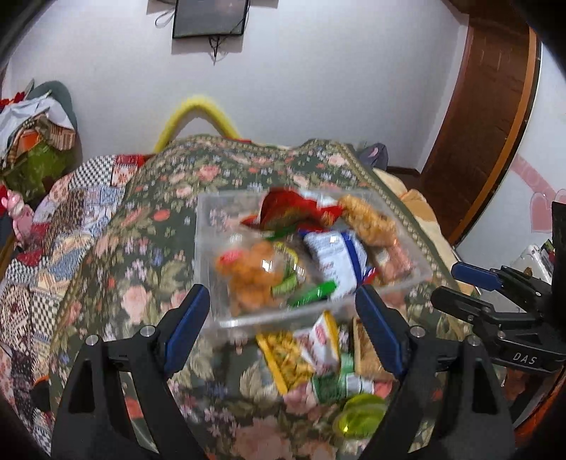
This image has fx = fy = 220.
Distance of the golden pastry pack at (368, 219) from the lens?
[A] 469 mm [B] 233 mm
[B]
How wide do my fingers need to spread to hold the golden pastry pack at (368, 219)?
[A] 38 mm [B] 74 mm [C] 20 mm [D] 10 mm
[A]
How far is the blue-white pack at (333, 258) from where the picture was taken?
[A] 412 mm [B] 123 mm [C] 753 mm [D] 226 mm
[D]
